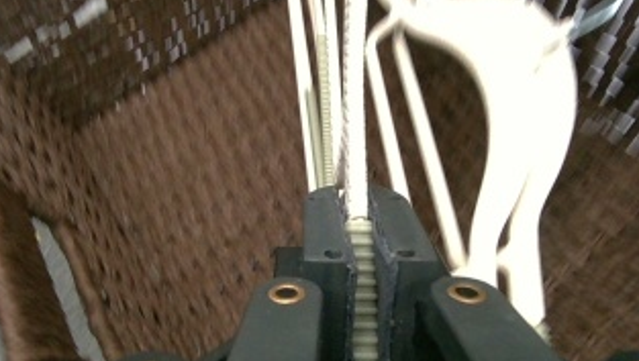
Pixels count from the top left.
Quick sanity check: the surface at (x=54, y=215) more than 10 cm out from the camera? Yes
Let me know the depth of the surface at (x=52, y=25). About 27.7 cm
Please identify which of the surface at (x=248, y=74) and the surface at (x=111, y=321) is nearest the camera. The surface at (x=111, y=321)
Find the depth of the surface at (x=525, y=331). About 6.4 cm
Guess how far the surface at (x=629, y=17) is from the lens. About 20.2 cm
